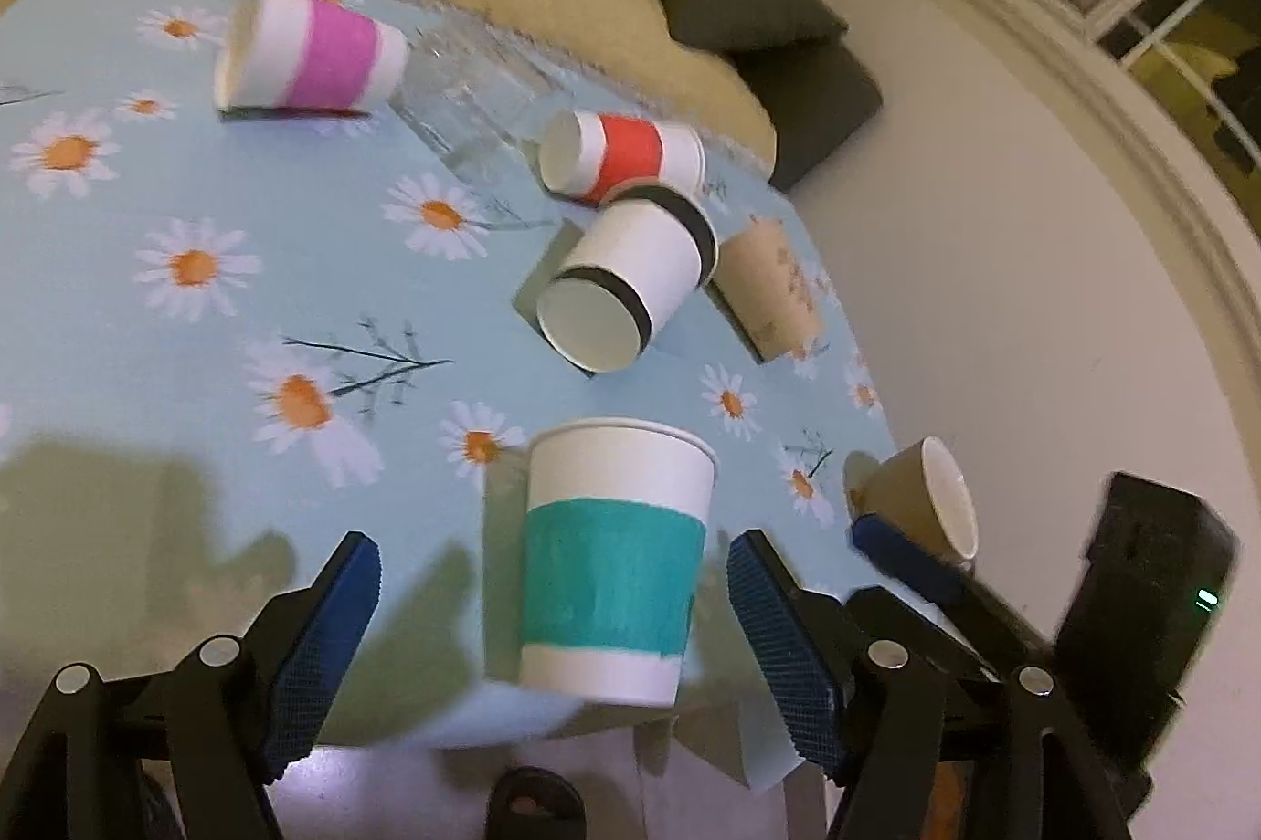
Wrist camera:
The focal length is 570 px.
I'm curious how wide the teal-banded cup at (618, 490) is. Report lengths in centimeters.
5.9 cm
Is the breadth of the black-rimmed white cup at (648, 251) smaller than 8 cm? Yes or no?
yes
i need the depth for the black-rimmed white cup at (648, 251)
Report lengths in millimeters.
260 mm
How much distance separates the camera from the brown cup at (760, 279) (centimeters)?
35.7 cm
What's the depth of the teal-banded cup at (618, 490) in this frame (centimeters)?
17.8 cm
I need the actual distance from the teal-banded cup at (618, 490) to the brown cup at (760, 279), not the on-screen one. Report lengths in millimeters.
240 mm
